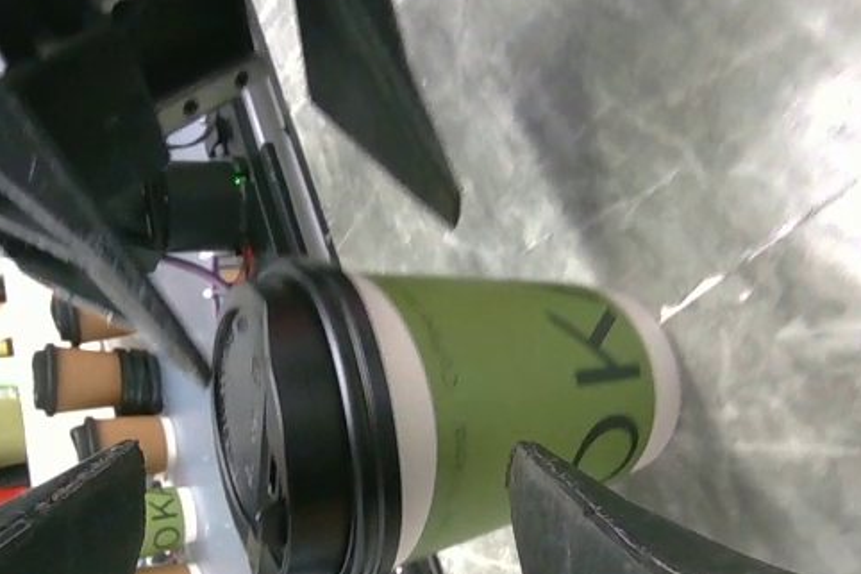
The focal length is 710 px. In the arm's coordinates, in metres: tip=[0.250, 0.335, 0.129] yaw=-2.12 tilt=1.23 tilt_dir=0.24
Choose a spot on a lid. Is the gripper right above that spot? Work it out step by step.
Lid: pixel (300, 403)
Going straight down, the gripper lands at: (352, 452)
Gap right in the picture: about -0.005 m
Gap up in the picture: about 0.011 m
Picture right, in the arm's axes = (cos(yaw), sin(yaw)) = (cos(-2.12), sin(-2.12)) = (-0.522, -0.853)
Picture up, in the arm's axes = (-sin(yaw), cos(yaw)) = (0.853, -0.522)
Move = gap right * picture right + gap up * picture up = -0.005 * (-0.522, -0.853) + 0.011 * (0.853, -0.522) = (0.012, -0.001) m
Target = tip + move = (0.250, 0.335) + (0.012, -0.001) = (0.262, 0.334) m
Length of the move = sqrt(0.012^2 + (-0.001)^2) = 0.012 m
Lined up (within 0.02 m)? 0.012 < 0.02, so yes
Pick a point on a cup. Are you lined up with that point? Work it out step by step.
Cup: pixel (377, 399)
Going straight down, the gripper lands at: (352, 452)
Gap right in the picture: about 0.001 m
Gap up in the picture: about 0.011 m
Picture right, in the arm's axes = (cos(yaw), sin(yaw)) = (cos(-2.12), sin(-2.12)) = (-0.522, -0.853)
Picture up, in the arm's axes = (-sin(yaw), cos(yaw)) = (0.853, -0.522)
Move = gap right * picture right + gap up * picture up = 0.001 * (-0.522, -0.853) + 0.011 * (0.853, -0.522) = (0.009, -0.007) m
Target = tip + move = (0.250, 0.335) + (0.009, -0.007) = (0.259, 0.328) m
Length of the move = sqrt(0.009^2 + (-0.007)^2) = 0.011 m
Lined up (within 0.02 m)? 0.011 < 0.02, so yes
